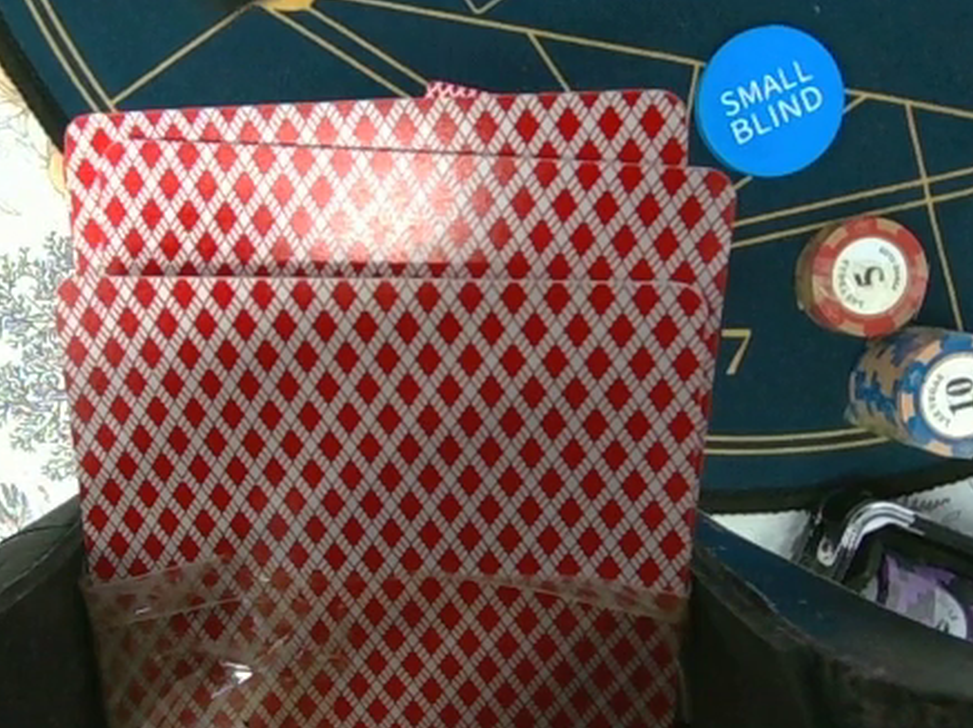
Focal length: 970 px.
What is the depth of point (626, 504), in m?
0.10
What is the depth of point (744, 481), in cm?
34.3
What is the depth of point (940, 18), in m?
0.33
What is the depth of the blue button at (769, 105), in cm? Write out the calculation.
True size: about 5.0 cm
Edge pixels: (769, 27), (769, 176)
Size in the image = 176 - 27 = 149 px
Depth = focal length * true size / size in the image = 970 * 5.0 / 149 = 32.6 cm
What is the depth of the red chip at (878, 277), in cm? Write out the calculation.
True size: about 4.3 cm
Edge pixels: (798, 277), (927, 277)
Size in the image = 927 - 798 = 129 px
Depth = focal length * true size / size in the image = 970 * 4.3 / 129 = 32.3 cm
